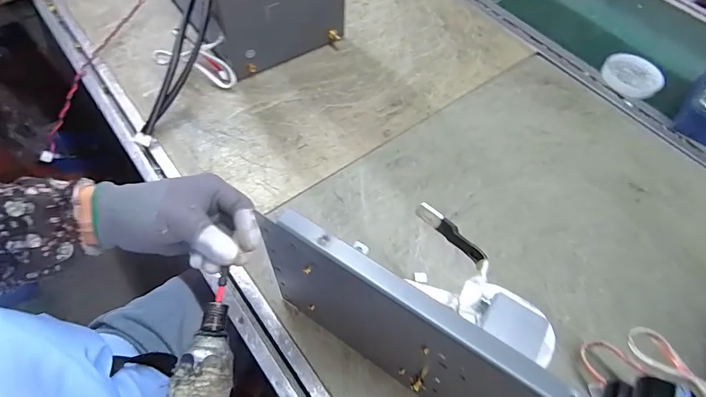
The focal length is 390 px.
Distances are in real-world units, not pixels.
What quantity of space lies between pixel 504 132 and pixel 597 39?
356mm

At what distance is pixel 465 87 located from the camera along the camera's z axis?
62.6cm

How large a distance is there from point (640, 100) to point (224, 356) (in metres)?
0.709

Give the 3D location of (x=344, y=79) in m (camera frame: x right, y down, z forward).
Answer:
(-0.014, -0.188, 0.620)

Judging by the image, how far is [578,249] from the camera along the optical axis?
48.5cm

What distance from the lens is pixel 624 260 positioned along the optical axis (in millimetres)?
479

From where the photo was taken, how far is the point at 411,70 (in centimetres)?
63.8

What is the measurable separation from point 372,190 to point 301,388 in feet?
0.813

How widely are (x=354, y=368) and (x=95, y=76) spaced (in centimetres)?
57.6

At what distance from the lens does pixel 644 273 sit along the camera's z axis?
47.2 centimetres

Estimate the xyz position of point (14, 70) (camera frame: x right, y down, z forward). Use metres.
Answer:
(-0.975, -0.369, 1.129)

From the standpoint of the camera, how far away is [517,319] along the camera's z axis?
292 mm

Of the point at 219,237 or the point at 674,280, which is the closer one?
the point at 219,237

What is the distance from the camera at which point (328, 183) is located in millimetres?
518

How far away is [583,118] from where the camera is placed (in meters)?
0.607

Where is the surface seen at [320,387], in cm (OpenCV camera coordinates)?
(-3.2, 18.9, 39.1)

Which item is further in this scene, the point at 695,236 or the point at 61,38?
the point at 61,38

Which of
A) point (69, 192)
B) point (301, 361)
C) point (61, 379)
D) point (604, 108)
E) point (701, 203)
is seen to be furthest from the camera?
point (604, 108)

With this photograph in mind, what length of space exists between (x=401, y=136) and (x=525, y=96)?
22.6 cm

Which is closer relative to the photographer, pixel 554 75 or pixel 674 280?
pixel 674 280

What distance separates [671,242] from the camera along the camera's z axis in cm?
49.8

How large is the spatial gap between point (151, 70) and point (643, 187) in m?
0.741

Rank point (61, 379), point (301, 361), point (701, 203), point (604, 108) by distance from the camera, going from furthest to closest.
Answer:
1. point (604, 108)
2. point (701, 203)
3. point (301, 361)
4. point (61, 379)
